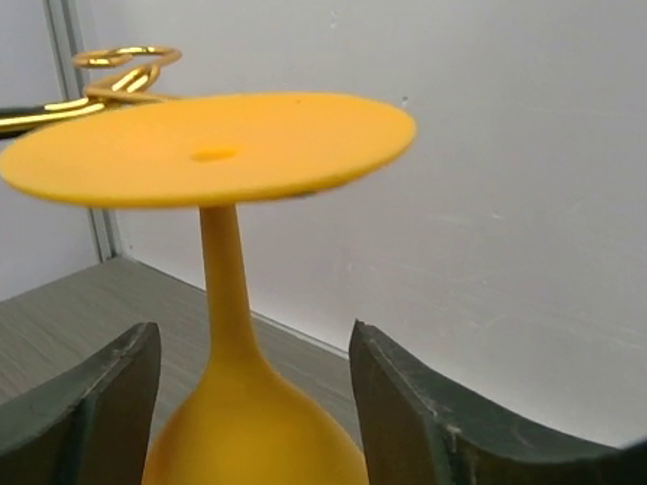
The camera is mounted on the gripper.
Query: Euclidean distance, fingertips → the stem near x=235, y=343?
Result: roughly 1.1 inches
